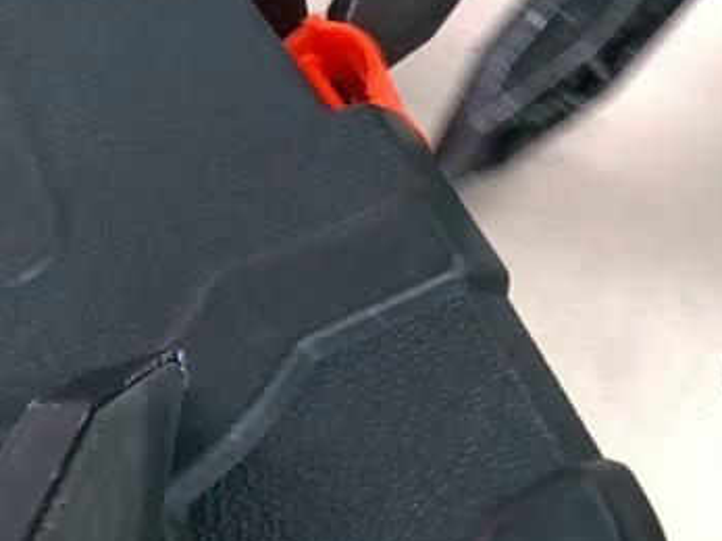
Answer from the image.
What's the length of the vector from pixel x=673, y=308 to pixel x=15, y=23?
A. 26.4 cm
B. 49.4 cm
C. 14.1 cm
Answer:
C
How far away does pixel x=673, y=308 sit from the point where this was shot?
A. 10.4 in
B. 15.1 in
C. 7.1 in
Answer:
C
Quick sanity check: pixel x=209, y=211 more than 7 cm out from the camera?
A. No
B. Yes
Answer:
B
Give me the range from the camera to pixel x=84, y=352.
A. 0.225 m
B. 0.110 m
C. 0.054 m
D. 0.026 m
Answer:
B
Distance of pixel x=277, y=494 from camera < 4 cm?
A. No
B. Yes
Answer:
A
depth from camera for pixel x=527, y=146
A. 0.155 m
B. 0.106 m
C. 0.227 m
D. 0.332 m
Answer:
A
